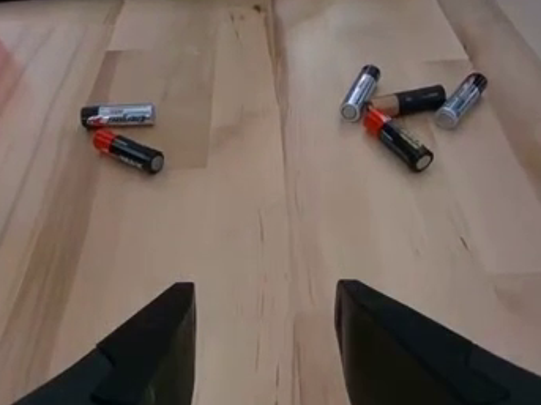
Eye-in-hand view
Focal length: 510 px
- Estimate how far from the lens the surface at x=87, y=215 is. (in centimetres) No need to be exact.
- 28 cm.
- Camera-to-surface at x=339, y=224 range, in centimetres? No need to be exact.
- 28 cm.
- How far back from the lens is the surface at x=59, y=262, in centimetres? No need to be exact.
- 26 cm.
